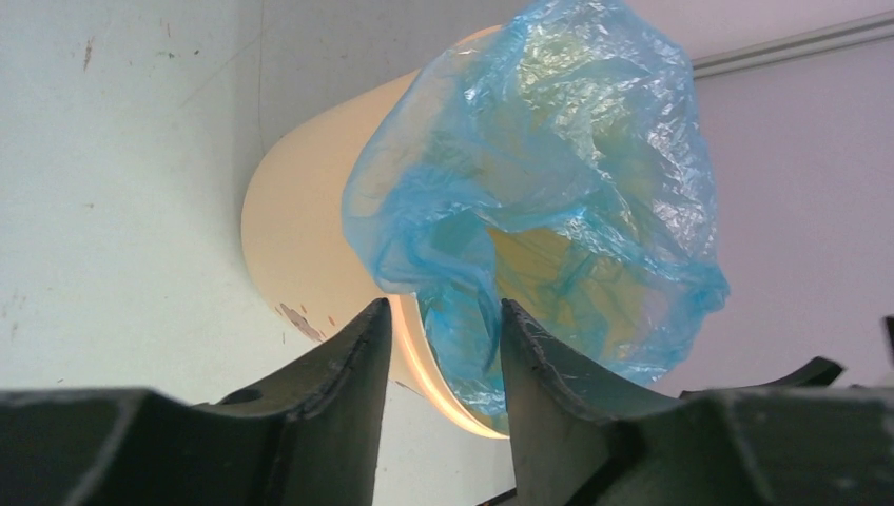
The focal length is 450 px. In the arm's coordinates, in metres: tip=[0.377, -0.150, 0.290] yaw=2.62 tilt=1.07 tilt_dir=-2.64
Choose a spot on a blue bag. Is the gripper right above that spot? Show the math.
Blue bag: pixel (529, 137)
Spot straight below the gripper: (199, 269)
Error right in the image ≈ 0.079 m
Error up in the image ≈ 0.072 m
Image right, in the arm's axes = (cos(yaw), sin(yaw)) = (cos(2.62), sin(2.62)) = (-0.867, 0.498)
Image up, in the arm's axes = (-sin(yaw), cos(yaw)) = (-0.498, -0.867)
Move = error right × image right + error up × image up = 0.079 × (-0.867, 0.498) + 0.072 × (-0.498, -0.867) = (-0.104, -0.023) m
Goal = tip + move = (0.377, -0.150) + (-0.104, -0.023) = (0.273, -0.173) m
Distance to move = √((-0.104)² + (-0.023)²) = 0.107 m
Lined up (within 0.02 m)? 0.107 ≥ 0.02, so no
